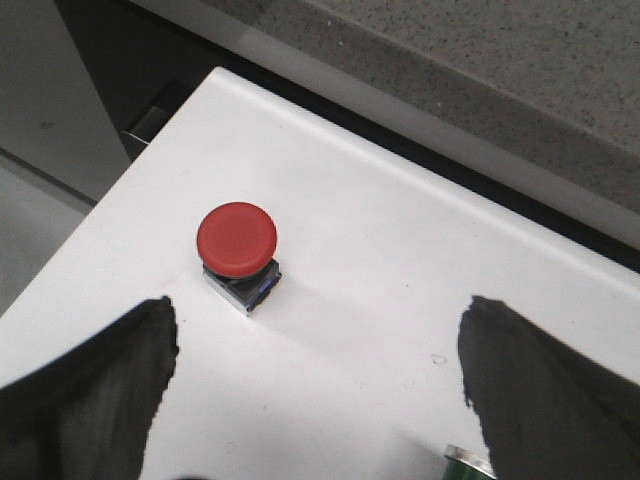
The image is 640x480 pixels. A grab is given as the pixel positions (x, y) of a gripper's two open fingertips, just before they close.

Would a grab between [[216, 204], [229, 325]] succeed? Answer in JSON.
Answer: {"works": true}

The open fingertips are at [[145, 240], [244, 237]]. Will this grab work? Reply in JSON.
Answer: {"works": false, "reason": "finger_hits_object"}

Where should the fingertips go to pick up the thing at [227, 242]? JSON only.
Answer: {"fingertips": [[181, 269], [295, 250]]}

